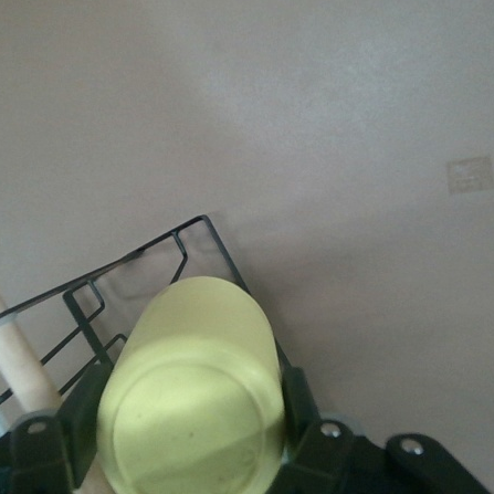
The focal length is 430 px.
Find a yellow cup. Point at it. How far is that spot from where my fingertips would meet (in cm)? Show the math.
Where the fingertips would meet: pixel (198, 386), depth ≈ 16.4 cm
Yellow cup: pixel (191, 417), depth ≈ 12.6 cm
Ahead = object depth - fingertip depth = 12.6 - 16.4 = -3.8 cm
Right of the fingertips ≈ 0.0 cm
Down from the fingertips ≈ -0.5 cm
Distance = √(ahead² + right² + down²) = √((-3.8)² + 0.0² + (-0.5)²) = 3.8 cm
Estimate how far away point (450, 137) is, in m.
0.297
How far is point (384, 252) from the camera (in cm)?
31.1
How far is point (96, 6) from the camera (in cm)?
32.3
